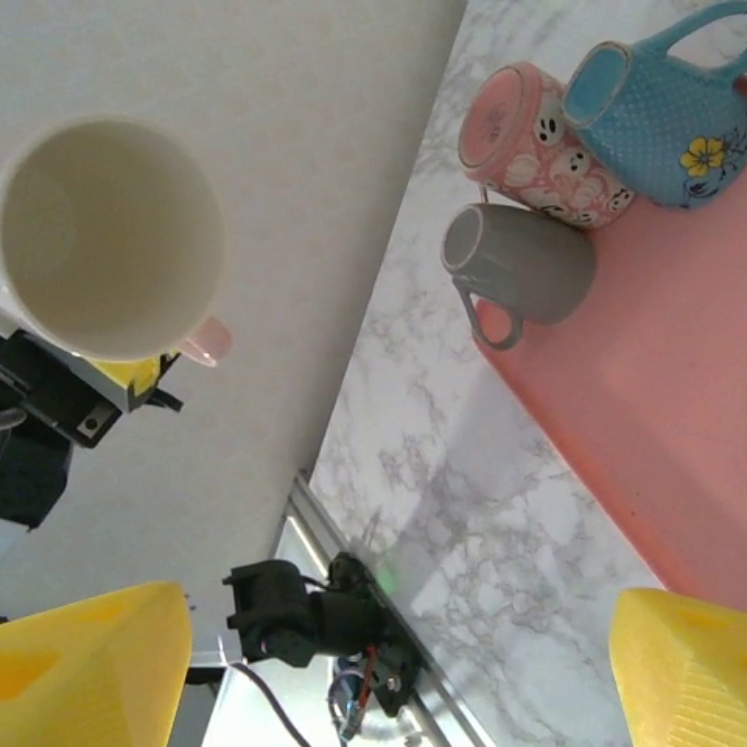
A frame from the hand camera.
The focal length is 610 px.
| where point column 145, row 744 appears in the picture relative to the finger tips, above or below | below |
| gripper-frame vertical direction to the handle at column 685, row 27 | up |
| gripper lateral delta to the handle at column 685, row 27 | right 16.4 centimeters |
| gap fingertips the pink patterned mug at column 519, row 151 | 37.7 centimeters |
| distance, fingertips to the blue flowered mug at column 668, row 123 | 35.8 centimeters |
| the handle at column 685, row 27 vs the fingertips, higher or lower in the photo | higher |
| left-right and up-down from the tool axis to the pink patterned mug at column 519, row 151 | right 7.8 centimeters / up 3.9 centimeters |
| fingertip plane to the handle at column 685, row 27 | 33.9 centimeters |
